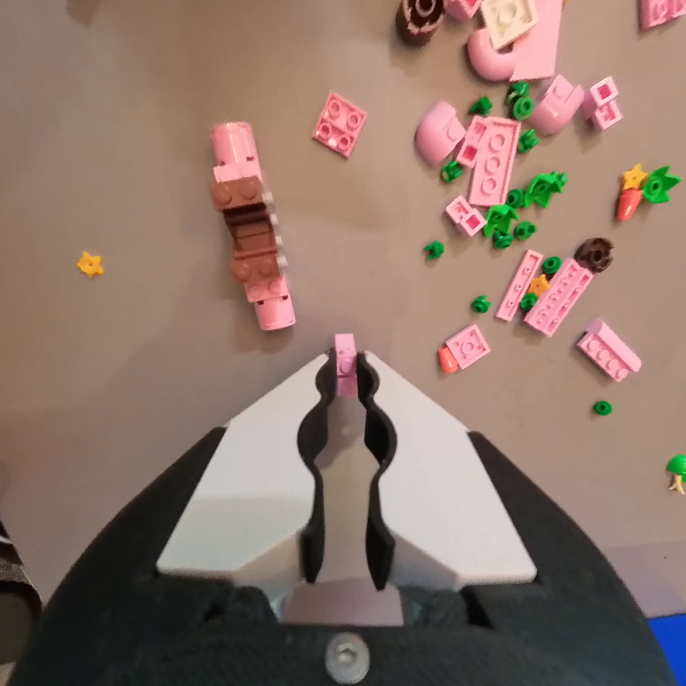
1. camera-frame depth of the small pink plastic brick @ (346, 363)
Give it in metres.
0.155
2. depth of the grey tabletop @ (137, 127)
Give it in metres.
0.159
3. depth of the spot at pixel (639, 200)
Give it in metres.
0.177
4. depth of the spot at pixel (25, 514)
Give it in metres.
0.188
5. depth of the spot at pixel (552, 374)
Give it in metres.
0.198
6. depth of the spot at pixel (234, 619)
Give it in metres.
0.052
